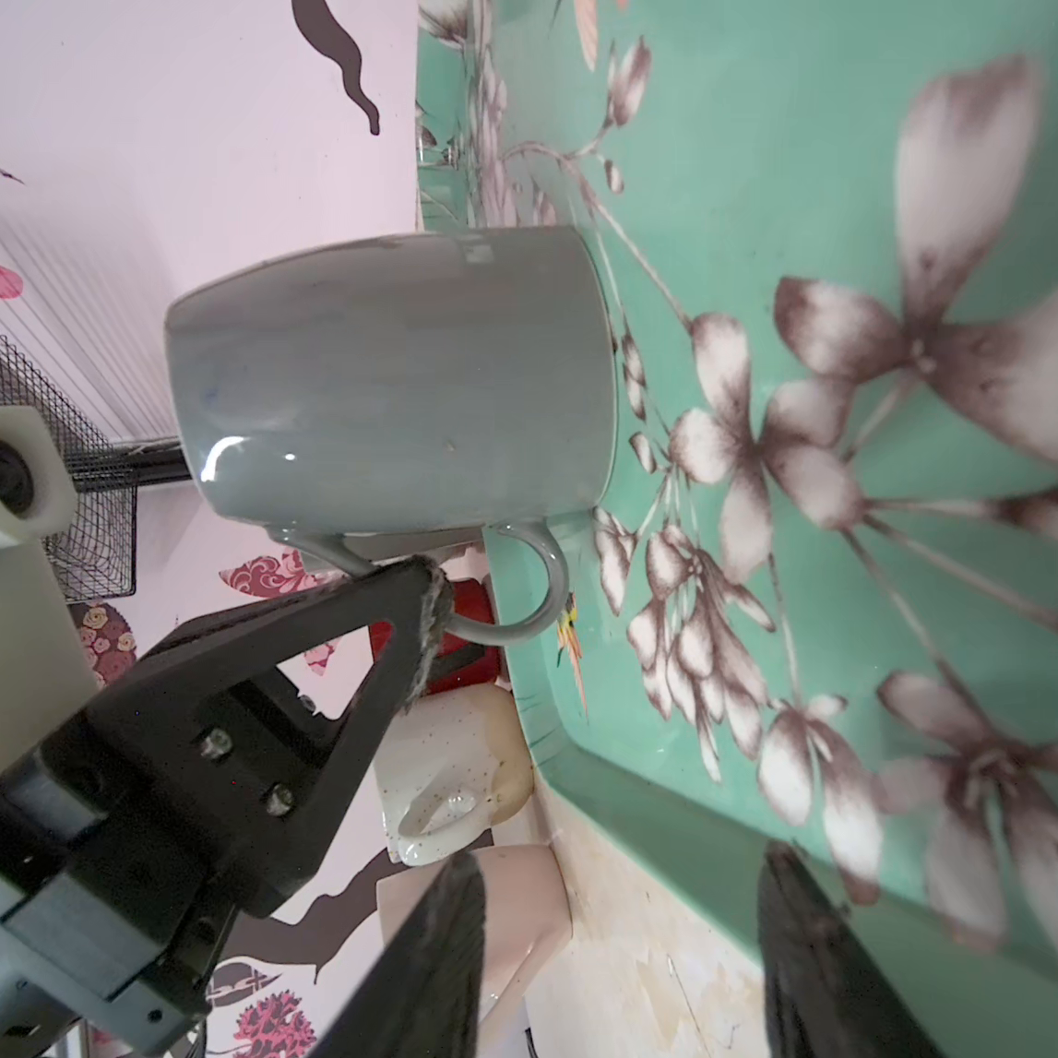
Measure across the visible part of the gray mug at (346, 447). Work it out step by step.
Actual size: about 10.5 cm
Edge pixels: (187, 459), (615, 428)
Size in pixels = sqrt((615 - 187)^2 + (459 - 428)^2) = 429 px
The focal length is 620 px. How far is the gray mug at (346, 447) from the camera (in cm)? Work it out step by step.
Distance = focal length * actual size / size in pixels = 620 * 10.5 / 429 = 15.2 cm
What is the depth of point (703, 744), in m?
0.158
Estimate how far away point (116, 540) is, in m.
0.742
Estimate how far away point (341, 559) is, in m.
0.177
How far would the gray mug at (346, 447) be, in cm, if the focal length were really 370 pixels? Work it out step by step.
Distance = focal length * actual size / size in pixels = 370 * 10.5 / 429 = 9.1 cm
